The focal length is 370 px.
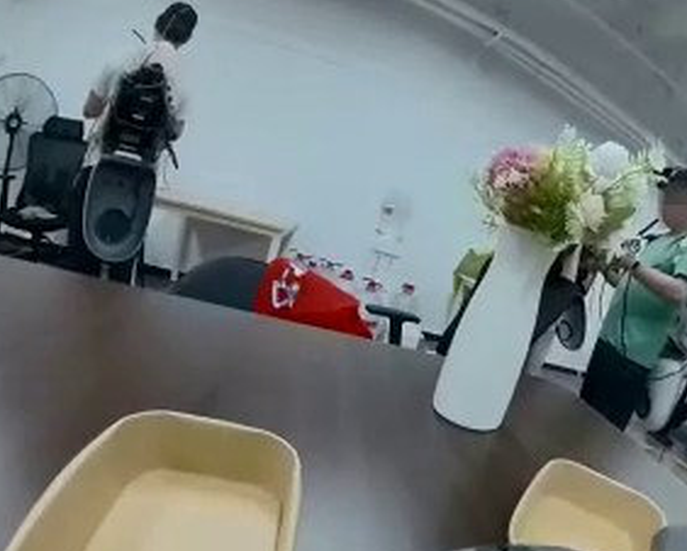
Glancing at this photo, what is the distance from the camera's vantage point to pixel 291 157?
3209mm

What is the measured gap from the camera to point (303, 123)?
3.183m

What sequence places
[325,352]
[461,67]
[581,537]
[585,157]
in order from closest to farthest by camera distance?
[581,537] → [585,157] → [325,352] → [461,67]

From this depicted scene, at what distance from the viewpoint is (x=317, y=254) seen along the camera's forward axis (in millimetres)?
3254

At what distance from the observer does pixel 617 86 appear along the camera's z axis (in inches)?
117.58

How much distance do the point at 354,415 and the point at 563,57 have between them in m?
3.988

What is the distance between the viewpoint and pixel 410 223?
324.5 cm

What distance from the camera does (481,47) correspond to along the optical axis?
3108mm

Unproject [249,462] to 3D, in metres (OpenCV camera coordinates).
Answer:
(-0.067, 0.114, 0.229)

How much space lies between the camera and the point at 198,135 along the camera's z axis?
3.186m

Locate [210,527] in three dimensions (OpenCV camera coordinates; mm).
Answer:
(-88, 137, 193)

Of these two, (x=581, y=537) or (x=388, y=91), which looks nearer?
(x=581, y=537)

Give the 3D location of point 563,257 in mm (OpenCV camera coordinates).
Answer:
(788, -101, 1205)

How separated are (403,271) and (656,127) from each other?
10.410ft

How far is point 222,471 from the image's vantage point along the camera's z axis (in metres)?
0.231

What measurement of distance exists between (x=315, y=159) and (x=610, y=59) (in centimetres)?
298.6

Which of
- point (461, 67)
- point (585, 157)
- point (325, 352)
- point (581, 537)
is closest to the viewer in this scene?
point (581, 537)

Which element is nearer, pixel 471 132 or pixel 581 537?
pixel 581 537

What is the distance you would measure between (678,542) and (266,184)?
333.9 cm

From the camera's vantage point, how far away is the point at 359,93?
10.372 ft

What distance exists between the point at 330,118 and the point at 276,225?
1.242 meters

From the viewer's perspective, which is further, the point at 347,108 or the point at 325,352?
the point at 347,108

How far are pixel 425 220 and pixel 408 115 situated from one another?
0.913 metres
